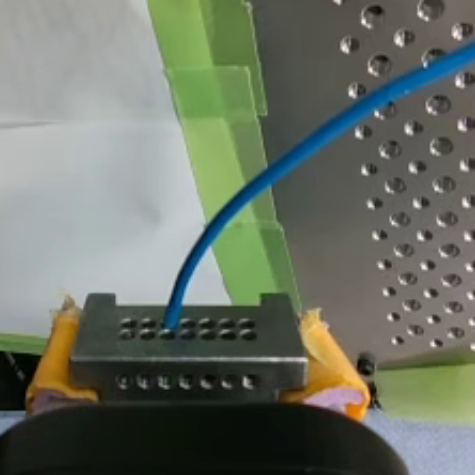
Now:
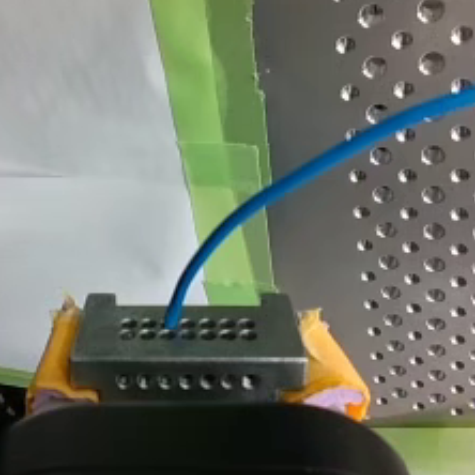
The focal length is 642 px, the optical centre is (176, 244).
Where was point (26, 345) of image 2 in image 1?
[36, 309]
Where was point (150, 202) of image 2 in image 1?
[143, 141]
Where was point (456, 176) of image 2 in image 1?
[462, 81]
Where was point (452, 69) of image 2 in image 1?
out of view
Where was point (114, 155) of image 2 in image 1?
[102, 93]
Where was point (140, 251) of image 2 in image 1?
[137, 197]
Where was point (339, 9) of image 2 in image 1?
out of view
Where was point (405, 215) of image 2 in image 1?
[410, 131]
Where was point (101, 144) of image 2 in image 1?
[88, 82]
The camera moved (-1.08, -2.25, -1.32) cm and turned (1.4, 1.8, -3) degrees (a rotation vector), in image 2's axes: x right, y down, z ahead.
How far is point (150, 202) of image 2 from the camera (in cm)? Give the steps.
In image 1: (143, 141)
Lens distortion: small
Without the rotation = (143, 141) rotated by (-1.4, -1.8, 3) degrees = (128, 155)
Parallax in y = 155 − 202 = -47 px
Pixels from centre = 155 − 244 = -89 px
Depth = (focal length × move down − pixels from centre × move ahead) ÷ parallax = (642 × (-2.25) − (-89) × (-1.32)) ÷ (-47) = (-1444.5 − 117.48) ÷ (-47) = -1561.98 ÷ (-47) = 33.2 cm
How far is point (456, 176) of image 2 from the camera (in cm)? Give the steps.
In image 1: (462, 81)
Lens distortion: small
Without the rotation = (462, 81) rotated by (-1.4, -1.8, 3) degrees = (444, 114)
Parallax in y = 114 − 176 = -62 px
Pixels from centre = 114 − 244 = -130 px
Depth = (focal length × move down − pixels from centre × move ahead) ÷ parallax = (642 × (-2.25) − (-130) × (-1.32)) ÷ (-62) = (-1444.5 − 171.6) ÷ (-62) = -1616.1 ÷ (-62) = 26.1 cm
